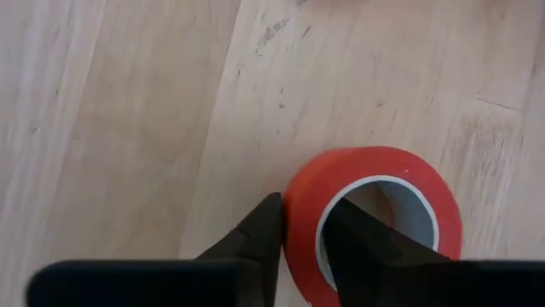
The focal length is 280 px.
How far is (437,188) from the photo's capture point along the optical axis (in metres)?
0.094

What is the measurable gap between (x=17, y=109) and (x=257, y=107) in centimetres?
8.6

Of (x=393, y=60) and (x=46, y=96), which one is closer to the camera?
(x=46, y=96)

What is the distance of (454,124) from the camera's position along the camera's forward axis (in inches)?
4.97

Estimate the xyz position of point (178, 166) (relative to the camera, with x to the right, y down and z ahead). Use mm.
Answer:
(-37, 4, 106)

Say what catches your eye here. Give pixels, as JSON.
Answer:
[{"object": "red tape roll", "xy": [374, 212]}]

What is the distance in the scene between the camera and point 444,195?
9.4 centimetres

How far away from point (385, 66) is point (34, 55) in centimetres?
13.7

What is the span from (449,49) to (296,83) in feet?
0.247

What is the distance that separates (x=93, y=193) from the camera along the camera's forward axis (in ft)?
0.330

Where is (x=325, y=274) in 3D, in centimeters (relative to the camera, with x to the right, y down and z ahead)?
(1.6, 3.8, 8.6)

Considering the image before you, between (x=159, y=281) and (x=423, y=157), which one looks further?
(x=423, y=157)

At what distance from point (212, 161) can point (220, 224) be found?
0.025m

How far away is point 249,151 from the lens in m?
0.110

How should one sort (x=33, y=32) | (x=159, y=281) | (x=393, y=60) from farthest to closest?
1. (x=393, y=60)
2. (x=33, y=32)
3. (x=159, y=281)

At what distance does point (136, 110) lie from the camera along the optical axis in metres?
0.103

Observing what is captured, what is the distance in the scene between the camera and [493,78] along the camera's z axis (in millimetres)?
130

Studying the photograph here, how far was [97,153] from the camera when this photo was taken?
0.101 metres
